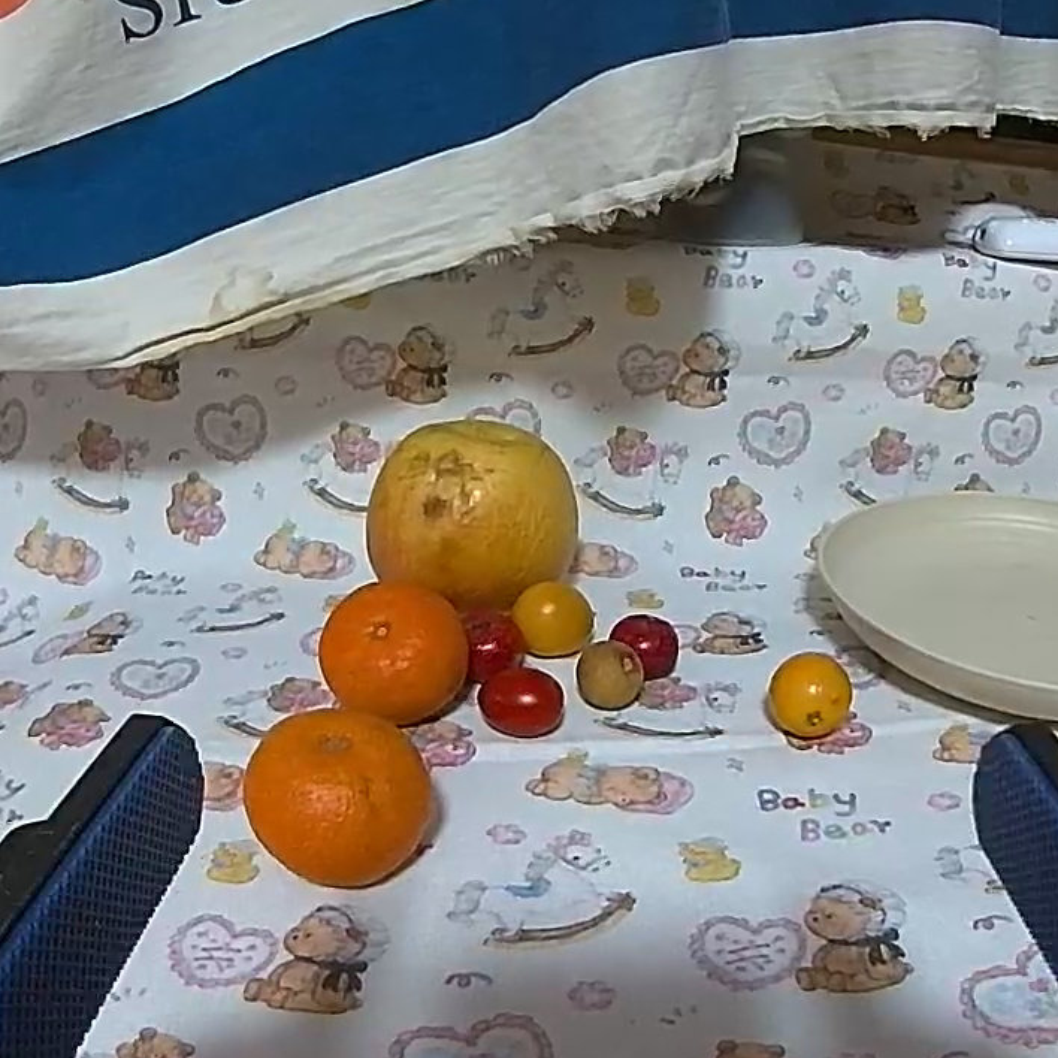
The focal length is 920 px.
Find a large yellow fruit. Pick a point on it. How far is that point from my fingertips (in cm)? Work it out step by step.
Where the fingertips would meet: pixel (579, 697), depth ≈ 13.1 cm
Large yellow fruit: pixel (474, 508), depth ≈ 34.5 cm
Ahead = object depth - fingertip depth = 34.5 - 13.1 = 21.4 cm
Right of the fingertips ≈ -4.0 cm
Down from the fingertips ≈ -1.6 cm
Distance = √(ahead² + right² + down²) = √(21.4² + (-4.0)² + (-1.6)²) = 21.8 cm
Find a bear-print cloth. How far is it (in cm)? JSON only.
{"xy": [706, 1055], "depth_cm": 17.0}
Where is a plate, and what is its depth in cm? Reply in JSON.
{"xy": [1037, 610], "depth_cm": 35.7}
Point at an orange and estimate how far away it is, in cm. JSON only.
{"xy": [341, 800], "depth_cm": 20.8}
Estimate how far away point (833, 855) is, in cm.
23.3
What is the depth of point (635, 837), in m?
0.244
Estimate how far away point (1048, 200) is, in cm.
53.5
